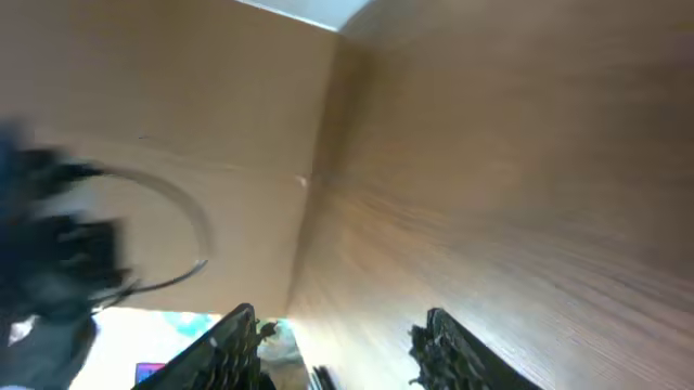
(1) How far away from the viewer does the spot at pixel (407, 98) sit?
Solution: 21.5 inches.
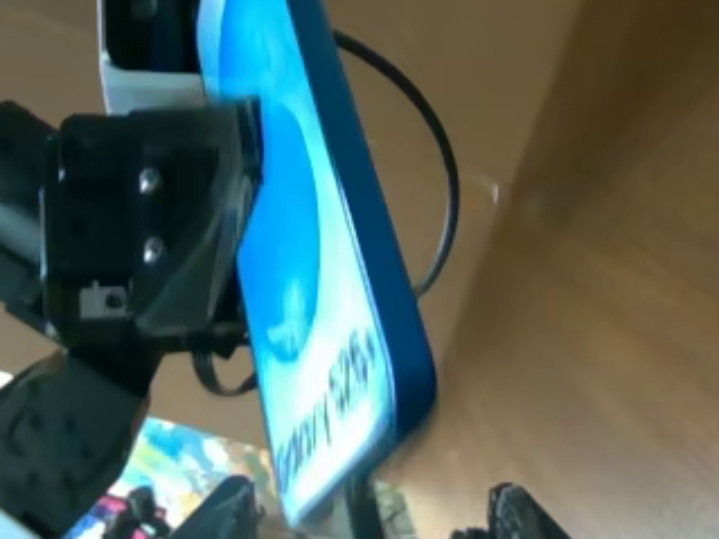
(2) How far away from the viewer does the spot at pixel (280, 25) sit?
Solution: 5.8 inches.
